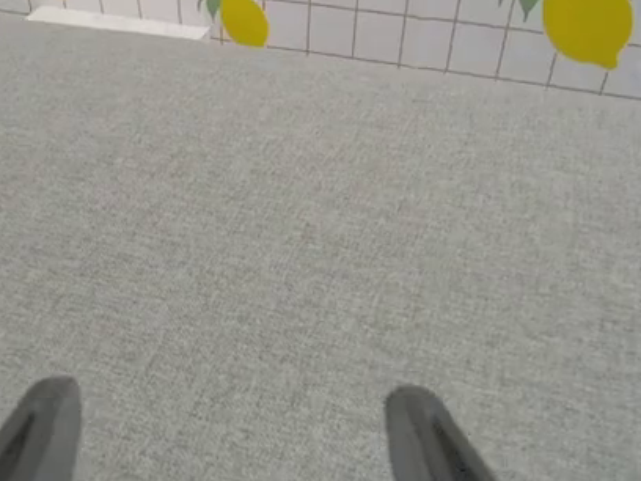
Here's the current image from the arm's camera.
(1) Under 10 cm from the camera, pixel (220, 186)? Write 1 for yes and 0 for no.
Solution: 0
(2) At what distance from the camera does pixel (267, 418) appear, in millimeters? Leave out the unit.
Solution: 163
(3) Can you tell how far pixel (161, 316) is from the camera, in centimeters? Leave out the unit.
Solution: 18.5
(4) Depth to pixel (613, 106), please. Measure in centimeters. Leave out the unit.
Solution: 30.5
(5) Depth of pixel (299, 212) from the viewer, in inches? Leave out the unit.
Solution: 8.9
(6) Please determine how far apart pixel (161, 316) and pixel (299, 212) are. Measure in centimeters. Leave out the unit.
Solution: 5.7
